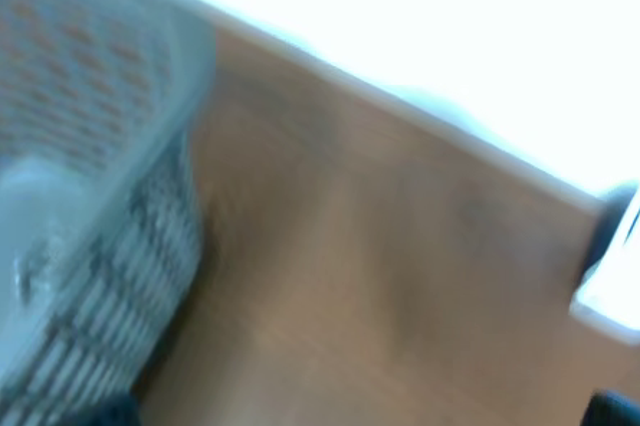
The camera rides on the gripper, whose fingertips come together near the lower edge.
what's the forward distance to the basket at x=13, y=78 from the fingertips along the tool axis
About 33.3 cm.

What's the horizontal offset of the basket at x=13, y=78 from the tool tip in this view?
Left: 28.4 cm.

